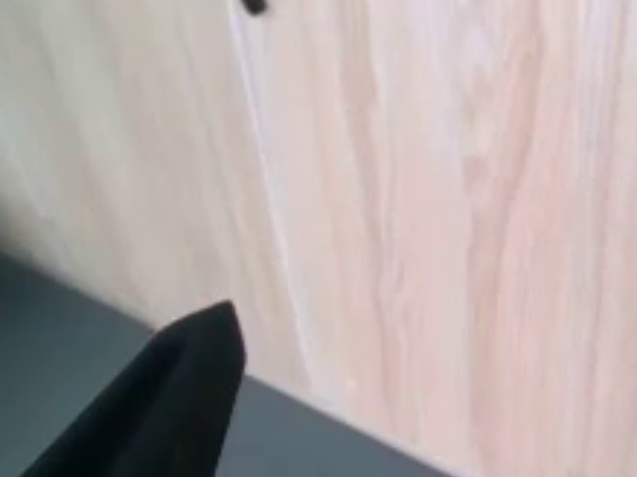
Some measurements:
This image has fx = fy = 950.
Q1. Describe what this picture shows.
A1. A blurry close-up shows a pale wood-grain surface with a thin light line running down it, a dark grey area along the bottom, and a black pointed shape at the lower left that is probably a gripper finger.

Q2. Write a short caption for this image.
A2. Pale wood-grain surface beside dark grey area

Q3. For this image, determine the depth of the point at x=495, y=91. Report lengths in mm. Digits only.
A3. 670

